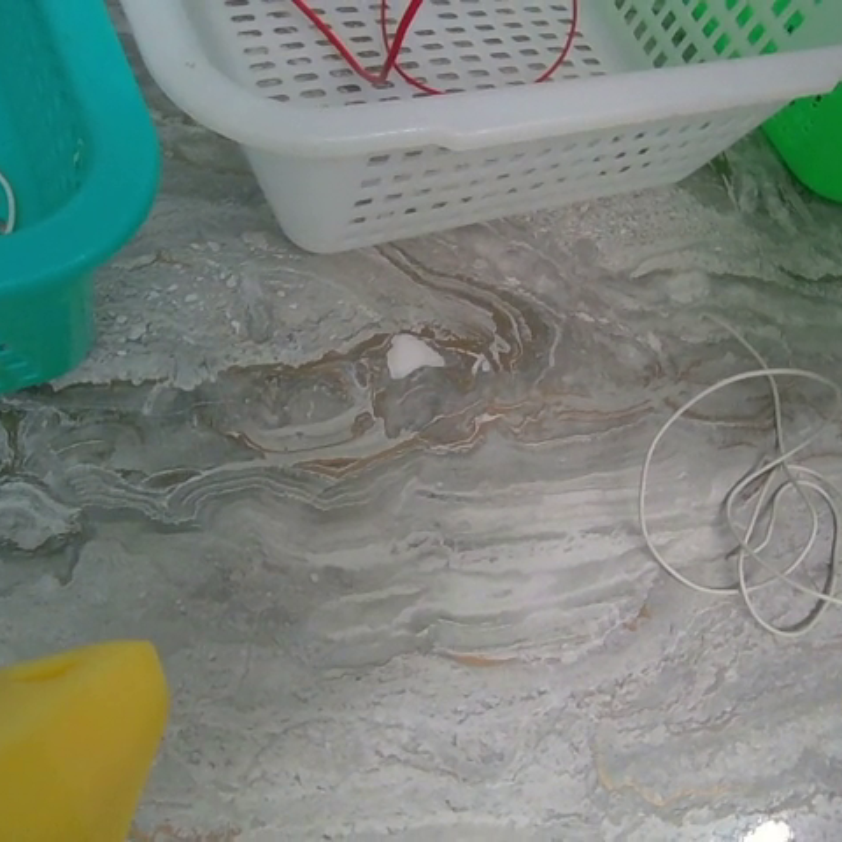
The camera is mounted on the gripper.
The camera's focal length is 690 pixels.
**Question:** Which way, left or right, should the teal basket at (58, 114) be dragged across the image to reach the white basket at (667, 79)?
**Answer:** right

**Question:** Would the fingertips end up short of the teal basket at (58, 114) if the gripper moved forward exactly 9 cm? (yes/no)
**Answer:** yes

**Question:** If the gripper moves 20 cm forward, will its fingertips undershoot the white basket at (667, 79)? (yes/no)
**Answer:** no

